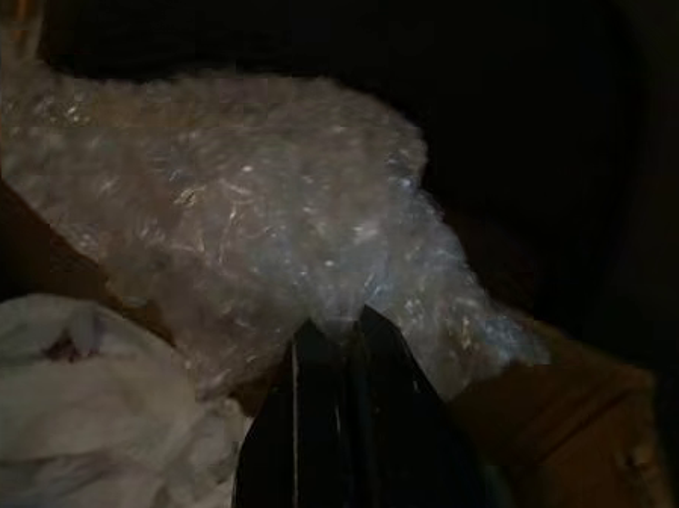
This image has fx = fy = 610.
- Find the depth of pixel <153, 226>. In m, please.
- Roughly 0.114 metres.
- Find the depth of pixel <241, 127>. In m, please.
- Roughly 0.130 metres.
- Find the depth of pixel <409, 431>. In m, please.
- Roughly 0.075 metres.
